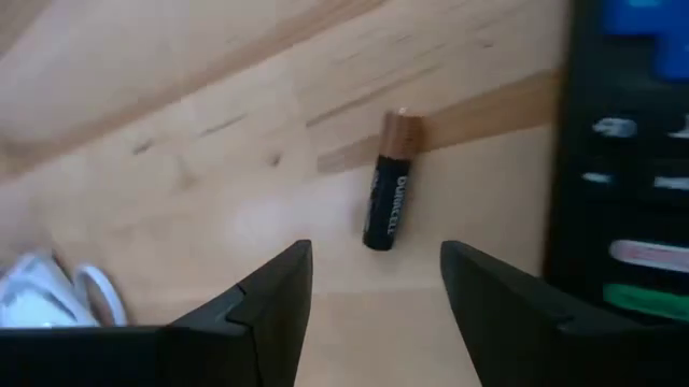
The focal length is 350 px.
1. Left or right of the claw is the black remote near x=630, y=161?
Compared with the jaws, the black remote near x=630, y=161 is off to the right.
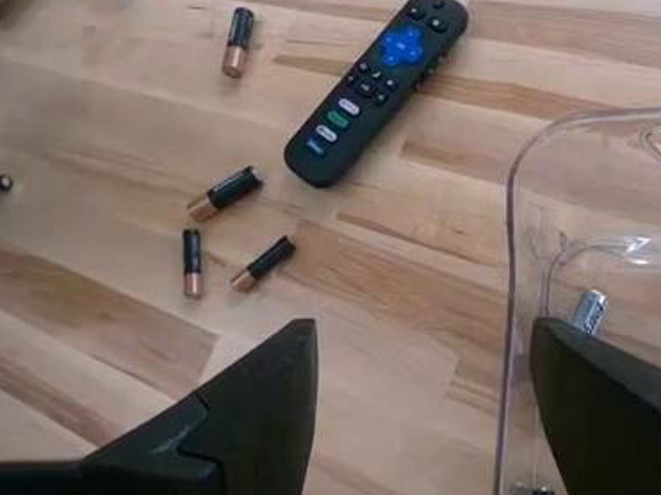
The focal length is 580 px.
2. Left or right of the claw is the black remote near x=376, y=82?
Compared with the jaws, the black remote near x=376, y=82 is off to the left.
